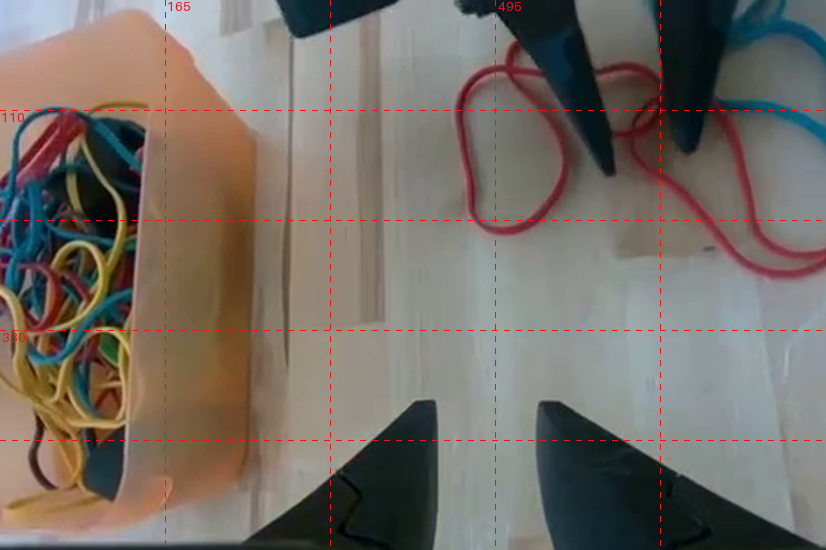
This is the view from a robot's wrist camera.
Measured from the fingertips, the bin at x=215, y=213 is 16.8 centimeters away.
